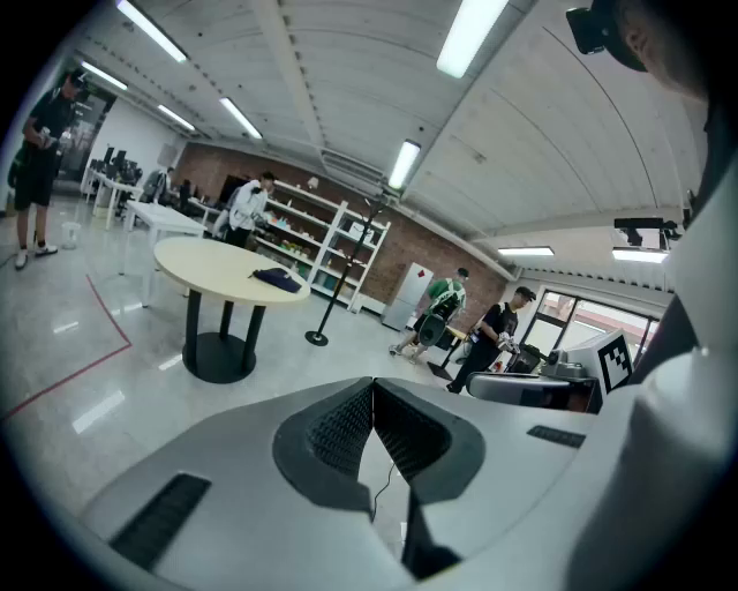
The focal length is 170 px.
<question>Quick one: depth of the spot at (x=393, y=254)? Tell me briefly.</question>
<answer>405 cm from the camera.</answer>
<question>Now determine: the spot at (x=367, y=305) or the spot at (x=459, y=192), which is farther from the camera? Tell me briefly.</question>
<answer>The spot at (x=367, y=305) is further away.</answer>
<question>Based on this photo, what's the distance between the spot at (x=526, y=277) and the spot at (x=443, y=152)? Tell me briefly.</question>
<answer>About 411 cm, straight-line.</answer>
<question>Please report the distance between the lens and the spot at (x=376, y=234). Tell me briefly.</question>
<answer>Looks like 380 cm.</answer>
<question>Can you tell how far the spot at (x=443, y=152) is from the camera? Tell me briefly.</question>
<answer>It's roughly 185 cm from the lens.</answer>
